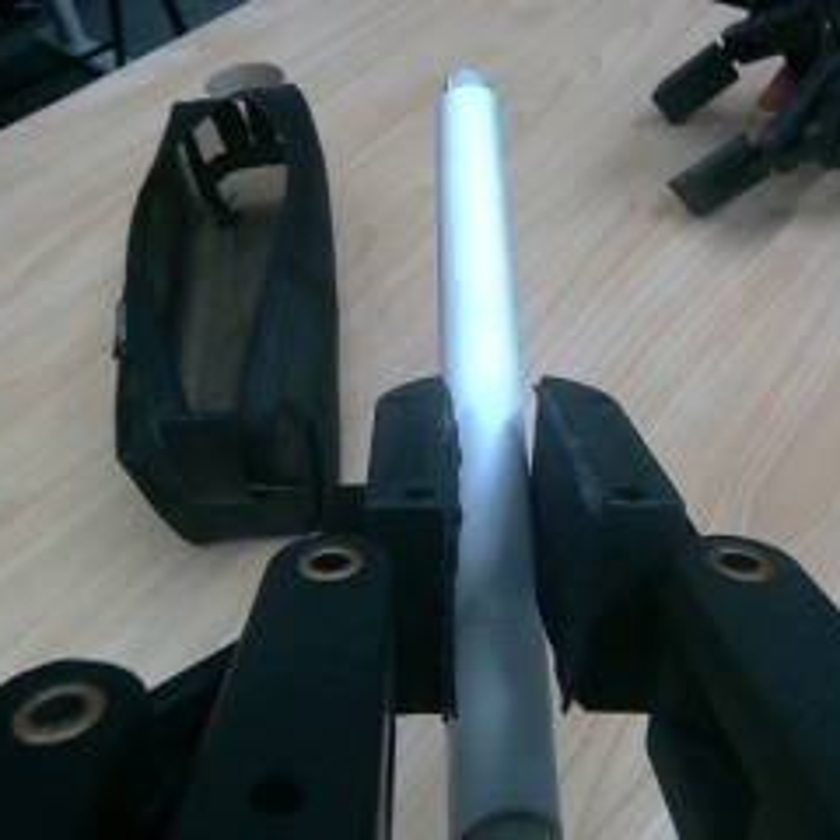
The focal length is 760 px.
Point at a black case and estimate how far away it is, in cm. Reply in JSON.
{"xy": [225, 323], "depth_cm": 33.8}
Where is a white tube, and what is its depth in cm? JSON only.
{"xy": [498, 729], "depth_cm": 8.6}
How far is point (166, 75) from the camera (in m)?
0.489
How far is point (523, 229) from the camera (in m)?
0.368
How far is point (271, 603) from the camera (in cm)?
6.7
